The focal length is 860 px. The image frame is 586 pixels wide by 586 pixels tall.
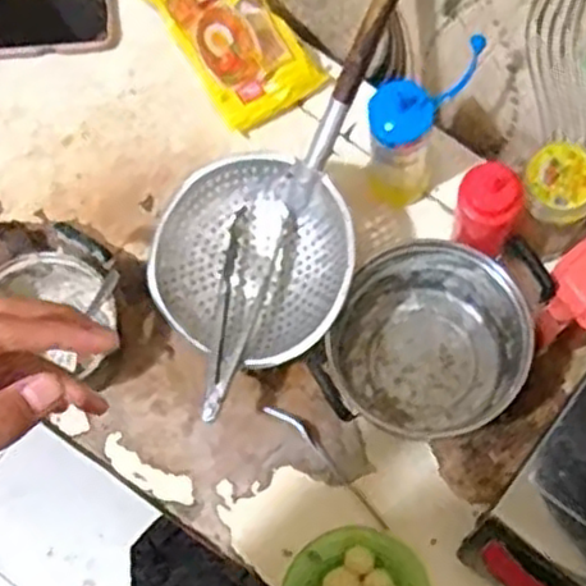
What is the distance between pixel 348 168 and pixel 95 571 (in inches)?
33.69

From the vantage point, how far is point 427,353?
91.1 cm

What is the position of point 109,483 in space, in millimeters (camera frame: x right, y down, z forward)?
(-311, 326, 1468)

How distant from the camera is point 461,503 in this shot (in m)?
0.85

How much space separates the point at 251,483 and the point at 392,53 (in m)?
0.46

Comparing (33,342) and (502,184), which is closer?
(33,342)

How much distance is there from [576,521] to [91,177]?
0.62 meters

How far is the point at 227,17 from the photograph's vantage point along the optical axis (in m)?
1.00

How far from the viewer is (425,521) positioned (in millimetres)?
850

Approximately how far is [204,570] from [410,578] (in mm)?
205

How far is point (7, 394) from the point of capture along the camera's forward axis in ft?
1.21

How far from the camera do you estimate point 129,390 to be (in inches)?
35.74

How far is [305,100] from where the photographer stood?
100.4 cm

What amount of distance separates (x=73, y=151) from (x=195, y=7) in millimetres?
211

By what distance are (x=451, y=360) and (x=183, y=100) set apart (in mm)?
409

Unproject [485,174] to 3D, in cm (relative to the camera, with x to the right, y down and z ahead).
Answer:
(17.5, -10.5, 78.6)

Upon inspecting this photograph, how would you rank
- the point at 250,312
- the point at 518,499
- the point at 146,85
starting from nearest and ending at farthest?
the point at 518,499 < the point at 250,312 < the point at 146,85

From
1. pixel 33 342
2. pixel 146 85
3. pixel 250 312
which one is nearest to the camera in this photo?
pixel 33 342

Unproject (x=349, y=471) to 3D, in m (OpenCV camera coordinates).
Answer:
(0.059, 0.184, 0.869)

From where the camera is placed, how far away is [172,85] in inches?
39.19

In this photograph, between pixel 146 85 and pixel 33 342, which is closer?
pixel 33 342

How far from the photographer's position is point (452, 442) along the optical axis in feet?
2.87
